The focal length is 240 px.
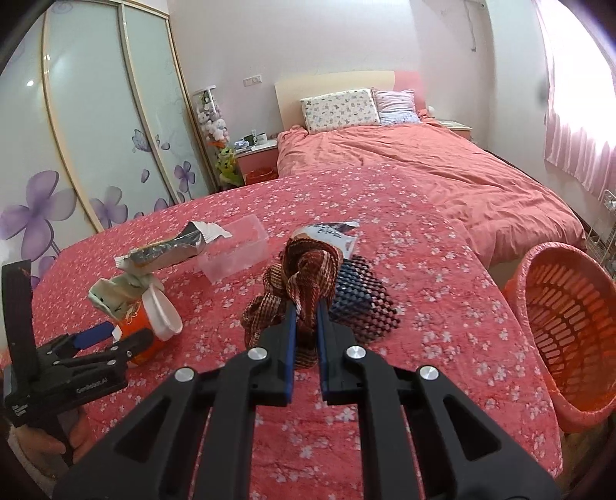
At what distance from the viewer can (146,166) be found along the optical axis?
4.270ft

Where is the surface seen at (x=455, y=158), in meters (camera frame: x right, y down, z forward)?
(0.860, -0.542, 1.103)

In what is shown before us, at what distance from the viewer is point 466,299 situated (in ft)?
0.617

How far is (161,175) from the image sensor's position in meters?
1.489

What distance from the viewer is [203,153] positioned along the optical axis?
2.155 meters

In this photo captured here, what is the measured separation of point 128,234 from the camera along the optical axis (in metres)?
0.451

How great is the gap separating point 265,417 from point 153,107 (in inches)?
80.46

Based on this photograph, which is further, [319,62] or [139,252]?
[319,62]

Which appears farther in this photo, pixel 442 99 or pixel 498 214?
pixel 442 99

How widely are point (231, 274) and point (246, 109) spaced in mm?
2297

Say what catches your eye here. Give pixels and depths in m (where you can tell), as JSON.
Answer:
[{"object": "clear plastic box", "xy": [235, 250]}, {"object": "torn white packet", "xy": [335, 235], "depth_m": 0.254}, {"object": "orange perforated plastic basket", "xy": [570, 331]}, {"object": "brown striped fabric scrunchie", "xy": [304, 265], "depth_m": 0.131}]

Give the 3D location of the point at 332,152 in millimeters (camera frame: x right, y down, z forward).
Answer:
(162, -624, 1385)

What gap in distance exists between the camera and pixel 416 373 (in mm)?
66

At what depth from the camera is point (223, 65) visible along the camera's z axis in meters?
1.667

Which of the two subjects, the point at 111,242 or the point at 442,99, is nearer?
the point at 111,242

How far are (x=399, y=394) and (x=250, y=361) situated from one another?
0.052 m

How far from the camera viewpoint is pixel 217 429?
0.149ft

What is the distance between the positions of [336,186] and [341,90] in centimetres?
200.4
